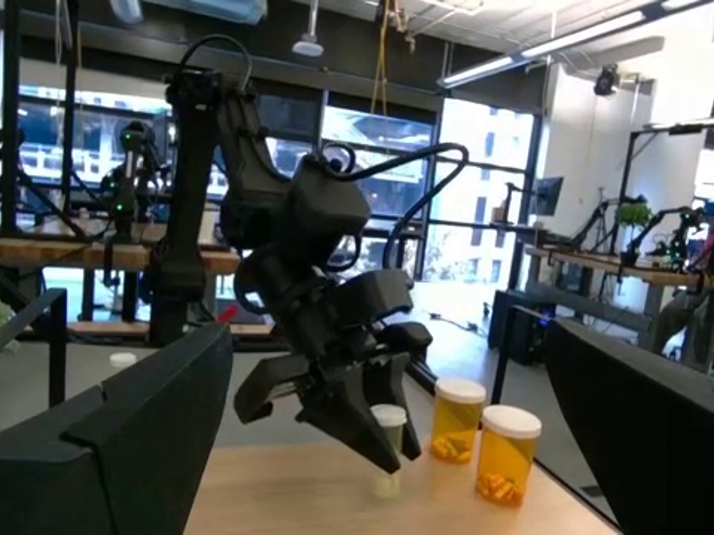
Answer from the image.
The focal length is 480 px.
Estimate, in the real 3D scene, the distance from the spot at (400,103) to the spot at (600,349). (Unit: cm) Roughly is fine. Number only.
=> 465
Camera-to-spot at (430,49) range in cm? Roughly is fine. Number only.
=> 443
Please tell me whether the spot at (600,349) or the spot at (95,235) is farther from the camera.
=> spot at (95,235)
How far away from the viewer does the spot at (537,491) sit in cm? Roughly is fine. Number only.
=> 43
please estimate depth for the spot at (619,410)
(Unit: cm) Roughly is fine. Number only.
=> 8
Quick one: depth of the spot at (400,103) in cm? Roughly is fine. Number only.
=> 447
